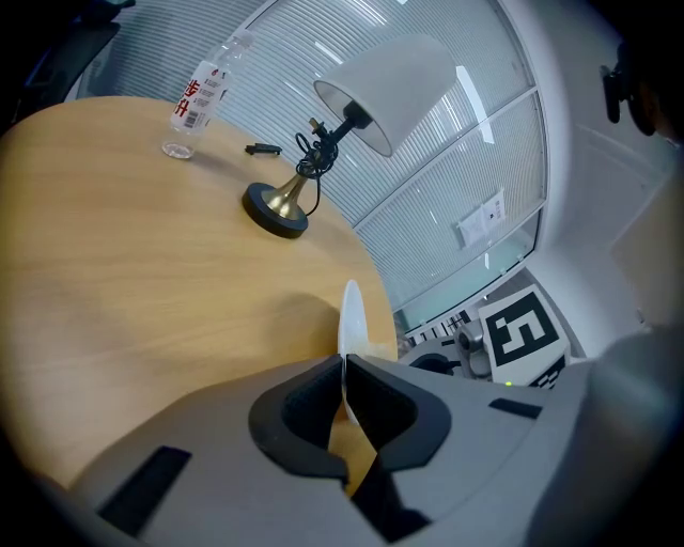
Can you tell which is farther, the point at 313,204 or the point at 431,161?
the point at 431,161

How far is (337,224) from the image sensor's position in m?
0.54

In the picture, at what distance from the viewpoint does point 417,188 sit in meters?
0.84

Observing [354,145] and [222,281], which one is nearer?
[222,281]

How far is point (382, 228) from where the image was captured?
1009 mm

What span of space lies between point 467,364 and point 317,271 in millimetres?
255

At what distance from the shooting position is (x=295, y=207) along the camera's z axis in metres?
0.28

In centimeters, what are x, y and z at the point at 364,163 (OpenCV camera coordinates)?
(11.7, -58.0, 72.5)

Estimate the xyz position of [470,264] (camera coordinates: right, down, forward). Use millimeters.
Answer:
(1315, -127, 1393)

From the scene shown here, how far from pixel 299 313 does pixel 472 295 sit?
2685 mm

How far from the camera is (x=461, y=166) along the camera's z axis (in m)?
0.74

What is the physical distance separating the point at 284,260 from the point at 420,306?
2.53 metres

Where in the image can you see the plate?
(352, 315)

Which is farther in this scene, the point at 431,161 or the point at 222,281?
the point at 431,161

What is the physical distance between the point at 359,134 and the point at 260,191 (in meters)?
0.21

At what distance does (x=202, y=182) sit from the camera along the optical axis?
187 mm

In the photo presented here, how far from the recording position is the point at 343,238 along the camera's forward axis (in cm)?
49.9

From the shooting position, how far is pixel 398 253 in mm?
1191
